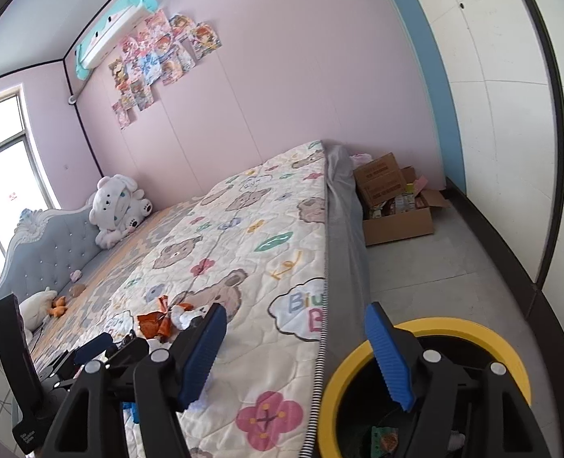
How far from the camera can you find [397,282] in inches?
42.46

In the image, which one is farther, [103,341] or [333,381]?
[333,381]

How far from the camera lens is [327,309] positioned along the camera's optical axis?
1.339ft

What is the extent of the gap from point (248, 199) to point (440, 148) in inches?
49.41

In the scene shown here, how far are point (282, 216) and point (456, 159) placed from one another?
1093 mm

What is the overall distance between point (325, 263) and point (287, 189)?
582 millimetres

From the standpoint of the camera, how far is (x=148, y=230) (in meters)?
1.703

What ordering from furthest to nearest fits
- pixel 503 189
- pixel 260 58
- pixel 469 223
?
pixel 260 58 > pixel 469 223 > pixel 503 189

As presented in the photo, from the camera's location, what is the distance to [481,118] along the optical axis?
67.0 centimetres

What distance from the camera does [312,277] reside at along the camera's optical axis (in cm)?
45.4

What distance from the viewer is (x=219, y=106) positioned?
159.1 cm

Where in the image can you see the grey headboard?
[52,242]

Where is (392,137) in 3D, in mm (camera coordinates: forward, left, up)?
(1422, -706, 600)

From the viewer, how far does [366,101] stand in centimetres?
135.4

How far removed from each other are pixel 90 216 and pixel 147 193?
24.16 inches

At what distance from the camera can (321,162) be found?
118.6cm

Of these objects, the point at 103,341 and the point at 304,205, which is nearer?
the point at 103,341

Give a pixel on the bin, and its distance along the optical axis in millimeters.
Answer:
(355, 367), 288 millimeters

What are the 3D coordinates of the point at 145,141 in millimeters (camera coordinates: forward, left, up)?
(1870, 1214, 778)
